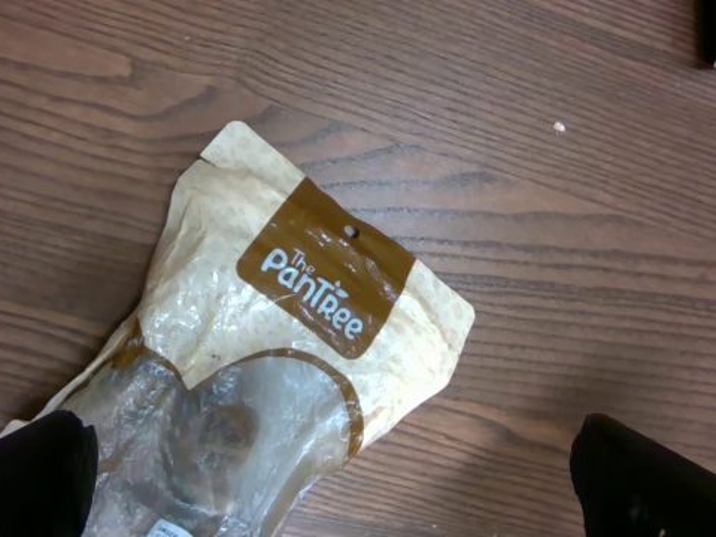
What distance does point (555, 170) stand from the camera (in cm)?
26.5

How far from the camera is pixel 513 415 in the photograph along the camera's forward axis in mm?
267

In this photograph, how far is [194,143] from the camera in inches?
8.76

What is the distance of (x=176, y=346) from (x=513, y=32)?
227 mm

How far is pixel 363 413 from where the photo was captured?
0.225m

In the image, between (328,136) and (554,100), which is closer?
(328,136)

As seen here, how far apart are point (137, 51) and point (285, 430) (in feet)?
0.609

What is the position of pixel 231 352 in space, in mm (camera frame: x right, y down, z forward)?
(-53, 35, 199)

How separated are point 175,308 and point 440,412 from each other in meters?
0.147

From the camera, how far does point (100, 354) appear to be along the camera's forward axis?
202 mm

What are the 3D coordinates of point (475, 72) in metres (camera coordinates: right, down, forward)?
(0.059, -0.100, 0.252)

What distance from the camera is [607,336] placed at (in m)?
0.277

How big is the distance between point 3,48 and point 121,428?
0.176 metres

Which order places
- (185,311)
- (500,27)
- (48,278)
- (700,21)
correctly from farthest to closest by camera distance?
(700,21) > (500,27) > (48,278) > (185,311)

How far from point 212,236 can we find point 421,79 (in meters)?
0.132

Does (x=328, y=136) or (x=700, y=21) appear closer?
(x=328, y=136)

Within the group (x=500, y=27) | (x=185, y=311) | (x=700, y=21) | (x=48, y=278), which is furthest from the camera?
(x=700, y=21)

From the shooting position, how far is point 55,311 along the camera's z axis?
212 mm

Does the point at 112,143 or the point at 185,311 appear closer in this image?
the point at 185,311

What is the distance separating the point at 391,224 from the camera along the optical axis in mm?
246

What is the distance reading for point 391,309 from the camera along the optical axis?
0.739 ft

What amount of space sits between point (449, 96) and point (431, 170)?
0.039 meters

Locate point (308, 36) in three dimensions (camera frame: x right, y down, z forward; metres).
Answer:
(-0.024, -0.112, 0.233)
